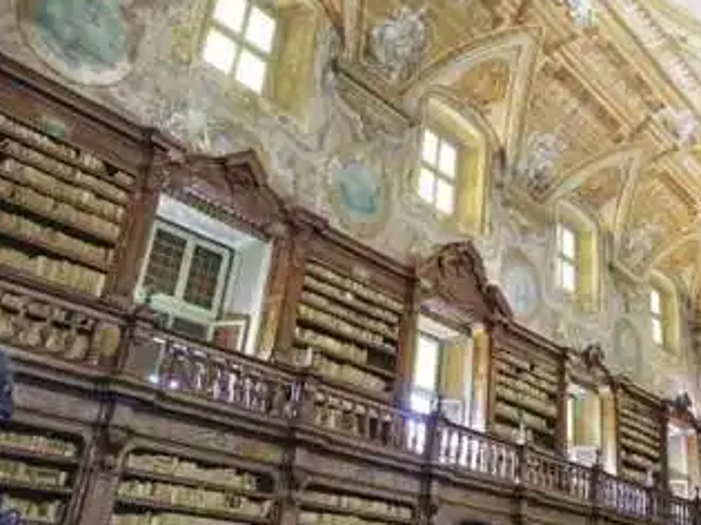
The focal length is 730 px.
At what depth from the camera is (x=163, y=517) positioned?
21.4 ft

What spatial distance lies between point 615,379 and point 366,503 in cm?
627

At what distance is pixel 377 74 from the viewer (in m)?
10.4

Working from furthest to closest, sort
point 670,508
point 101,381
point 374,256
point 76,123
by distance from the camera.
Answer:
point 670,508 → point 374,256 → point 76,123 → point 101,381

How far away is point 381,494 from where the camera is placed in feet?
25.3

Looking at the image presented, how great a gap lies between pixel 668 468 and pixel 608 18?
8170 millimetres

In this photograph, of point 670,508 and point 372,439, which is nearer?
point 372,439

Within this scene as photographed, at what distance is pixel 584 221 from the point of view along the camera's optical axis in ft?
43.9

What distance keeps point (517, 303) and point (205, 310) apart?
5.12 meters

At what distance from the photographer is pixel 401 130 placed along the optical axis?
1058 cm

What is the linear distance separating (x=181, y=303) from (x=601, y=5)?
7550mm

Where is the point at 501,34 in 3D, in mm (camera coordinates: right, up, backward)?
(2359, 3413, -11064)

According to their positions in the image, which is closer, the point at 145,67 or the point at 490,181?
the point at 145,67

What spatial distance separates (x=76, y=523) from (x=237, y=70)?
5498mm

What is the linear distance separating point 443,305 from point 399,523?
3.09 metres

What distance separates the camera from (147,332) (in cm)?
686

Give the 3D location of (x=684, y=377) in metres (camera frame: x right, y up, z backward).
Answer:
(7.02, -2.41, -14.14)

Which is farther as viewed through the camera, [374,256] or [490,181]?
[490,181]

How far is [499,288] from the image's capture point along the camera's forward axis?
1060cm

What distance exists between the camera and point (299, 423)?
23.5 ft

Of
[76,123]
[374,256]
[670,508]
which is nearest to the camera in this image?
[76,123]

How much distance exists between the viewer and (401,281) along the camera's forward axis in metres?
9.46

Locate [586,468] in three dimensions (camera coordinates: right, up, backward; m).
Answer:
(3.41, -2.98, -9.92)
